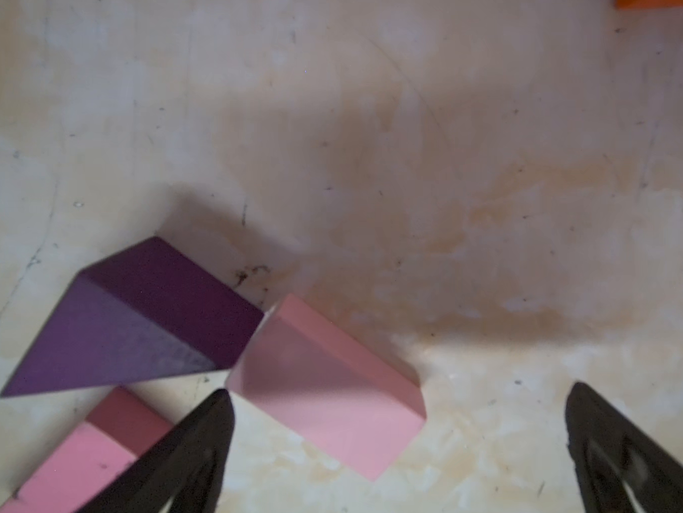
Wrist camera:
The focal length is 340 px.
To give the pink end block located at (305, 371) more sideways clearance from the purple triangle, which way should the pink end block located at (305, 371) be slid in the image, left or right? Right.
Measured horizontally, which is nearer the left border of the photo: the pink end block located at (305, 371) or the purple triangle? The purple triangle.
